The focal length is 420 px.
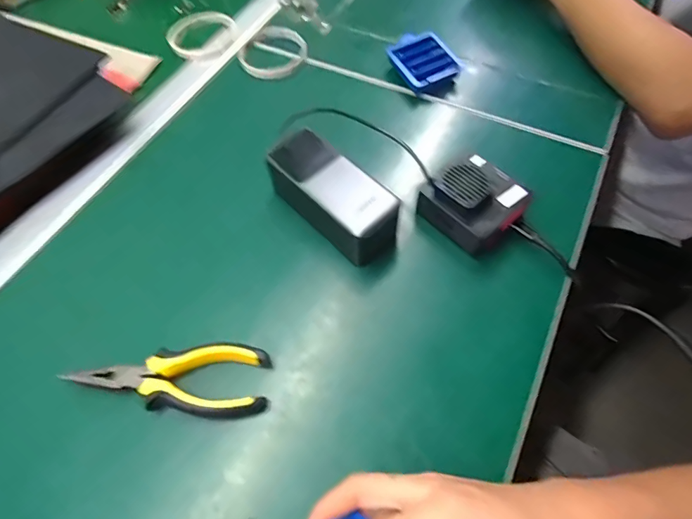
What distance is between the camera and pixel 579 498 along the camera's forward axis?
0.798 feet

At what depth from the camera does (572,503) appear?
238 millimetres

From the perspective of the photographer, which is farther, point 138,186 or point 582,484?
point 138,186

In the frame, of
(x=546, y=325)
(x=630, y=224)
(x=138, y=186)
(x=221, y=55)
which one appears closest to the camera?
(x=546, y=325)

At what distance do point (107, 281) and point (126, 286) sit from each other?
1.9 centimetres

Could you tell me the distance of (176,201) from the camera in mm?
473

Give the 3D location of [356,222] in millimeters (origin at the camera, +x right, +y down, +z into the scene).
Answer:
(8, -30, 339)

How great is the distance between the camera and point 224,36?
1.744ft

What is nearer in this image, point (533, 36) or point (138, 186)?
point (138, 186)

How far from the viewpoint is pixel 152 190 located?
1.518 ft

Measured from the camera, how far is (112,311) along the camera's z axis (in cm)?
43.8

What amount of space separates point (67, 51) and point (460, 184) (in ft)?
1.495

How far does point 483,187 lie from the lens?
0.355 meters

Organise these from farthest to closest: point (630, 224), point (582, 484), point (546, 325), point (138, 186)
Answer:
point (630, 224) → point (138, 186) → point (546, 325) → point (582, 484)

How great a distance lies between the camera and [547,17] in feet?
1.691

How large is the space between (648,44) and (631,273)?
53.3cm

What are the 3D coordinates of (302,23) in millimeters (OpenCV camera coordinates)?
(-56, -304, 538)

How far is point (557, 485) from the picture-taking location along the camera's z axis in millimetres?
259

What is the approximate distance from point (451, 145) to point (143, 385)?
0.371 m

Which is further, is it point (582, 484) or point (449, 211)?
point (449, 211)

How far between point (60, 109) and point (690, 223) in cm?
82.6

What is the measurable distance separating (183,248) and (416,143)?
0.964 ft

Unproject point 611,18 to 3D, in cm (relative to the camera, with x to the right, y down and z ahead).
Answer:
(30.2, -27.4, 47.6)
